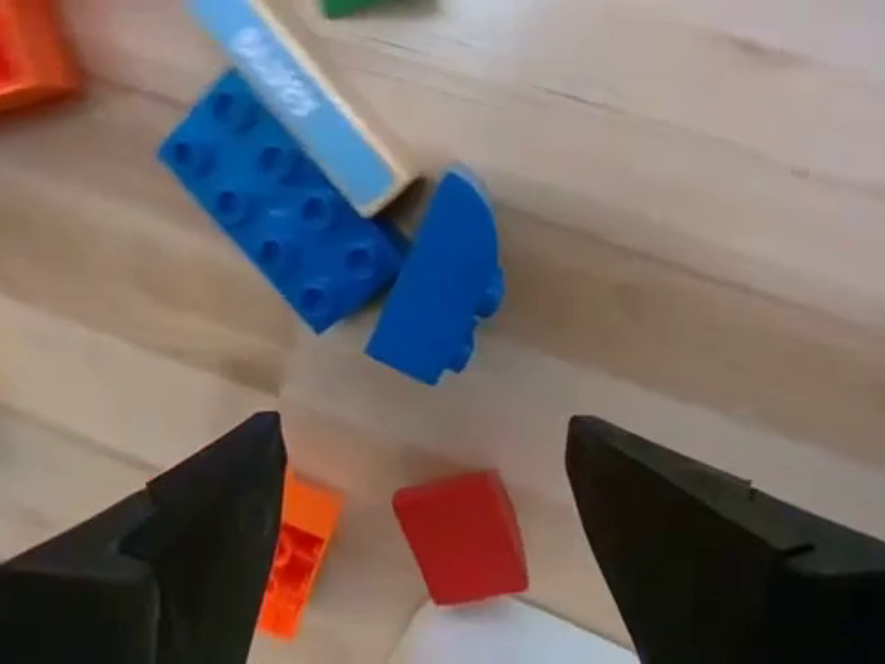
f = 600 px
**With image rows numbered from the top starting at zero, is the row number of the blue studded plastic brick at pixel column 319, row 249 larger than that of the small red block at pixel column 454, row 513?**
no

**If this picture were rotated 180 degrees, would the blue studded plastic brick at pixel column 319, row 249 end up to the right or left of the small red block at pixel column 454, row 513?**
right

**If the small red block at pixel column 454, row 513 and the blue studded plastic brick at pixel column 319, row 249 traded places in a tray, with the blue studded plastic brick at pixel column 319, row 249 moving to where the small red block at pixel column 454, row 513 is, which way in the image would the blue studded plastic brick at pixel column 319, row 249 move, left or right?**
right

